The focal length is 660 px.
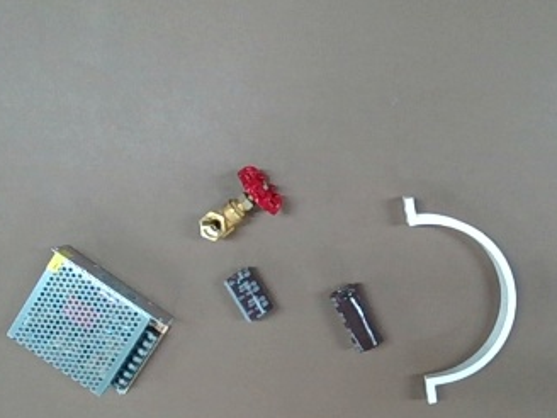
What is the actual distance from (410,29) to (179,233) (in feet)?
0.943

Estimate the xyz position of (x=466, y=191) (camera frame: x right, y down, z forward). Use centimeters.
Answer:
(17.6, -1.6, 62.5)

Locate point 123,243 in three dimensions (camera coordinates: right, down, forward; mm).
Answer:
(-154, 35, 653)

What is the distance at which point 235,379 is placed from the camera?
65.1cm

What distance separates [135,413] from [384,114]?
38.8 cm

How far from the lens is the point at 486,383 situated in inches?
24.87

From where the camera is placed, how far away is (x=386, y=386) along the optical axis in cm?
64.0

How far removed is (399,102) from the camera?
626 millimetres

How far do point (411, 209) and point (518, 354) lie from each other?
0.181 metres

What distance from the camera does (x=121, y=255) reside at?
0.654m

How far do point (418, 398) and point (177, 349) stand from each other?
24.7 centimetres

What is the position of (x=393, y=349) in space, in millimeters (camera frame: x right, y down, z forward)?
(113, 138, 637)

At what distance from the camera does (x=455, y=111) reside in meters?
0.622

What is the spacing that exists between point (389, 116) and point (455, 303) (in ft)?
0.620

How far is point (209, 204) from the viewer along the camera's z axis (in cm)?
64.5

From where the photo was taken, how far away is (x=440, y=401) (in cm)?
63.6

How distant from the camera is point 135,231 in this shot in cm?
65.2

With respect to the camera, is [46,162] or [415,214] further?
[46,162]

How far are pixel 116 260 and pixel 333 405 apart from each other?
0.857 ft
